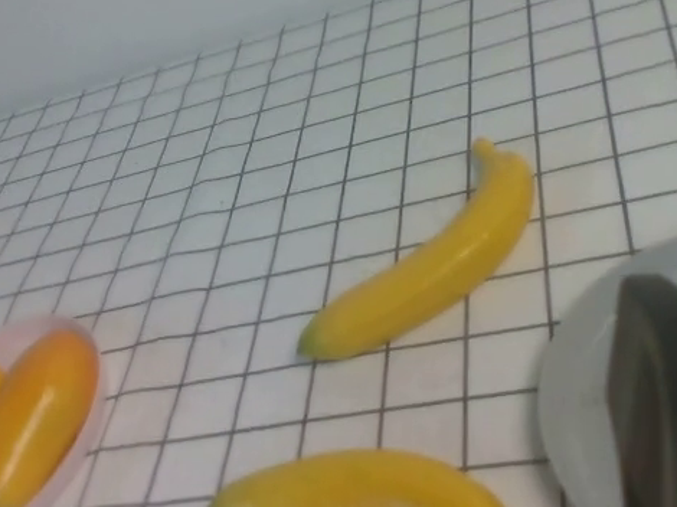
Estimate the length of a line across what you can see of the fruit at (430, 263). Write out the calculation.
Physical span ≈ 15.8 cm
Endpoints: (345, 356), (524, 163)
Apparent span = sqrt((524 - 345)^2 + (356 - 163)^2) = 263 px
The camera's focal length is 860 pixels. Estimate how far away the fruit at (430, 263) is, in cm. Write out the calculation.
Distance = focal length * physical span / apparent span = 860 * 15.8 / 263 = 51.7 cm
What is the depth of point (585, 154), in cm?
54.7
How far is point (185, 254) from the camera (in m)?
0.64
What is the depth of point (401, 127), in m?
0.65
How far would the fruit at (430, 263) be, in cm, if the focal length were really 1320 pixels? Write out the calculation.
Distance = focal length * physical span / apparent span = 1320 * 15.8 / 263 = 79.3 cm
